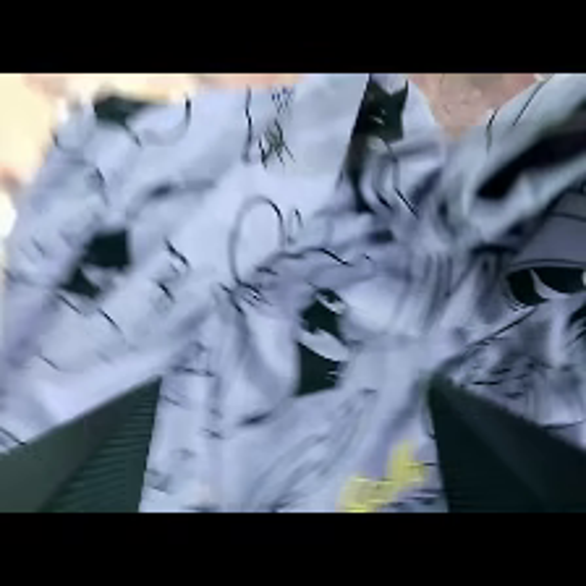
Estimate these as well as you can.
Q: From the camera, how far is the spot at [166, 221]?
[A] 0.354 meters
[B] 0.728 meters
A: [A]
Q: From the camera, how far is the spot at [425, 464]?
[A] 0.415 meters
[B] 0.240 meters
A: [A]
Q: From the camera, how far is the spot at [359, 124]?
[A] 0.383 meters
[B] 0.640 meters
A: [A]
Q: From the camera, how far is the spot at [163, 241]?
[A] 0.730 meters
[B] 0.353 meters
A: [B]
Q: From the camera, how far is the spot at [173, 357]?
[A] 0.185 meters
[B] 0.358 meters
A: [B]
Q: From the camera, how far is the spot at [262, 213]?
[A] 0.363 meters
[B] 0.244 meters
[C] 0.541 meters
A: [A]
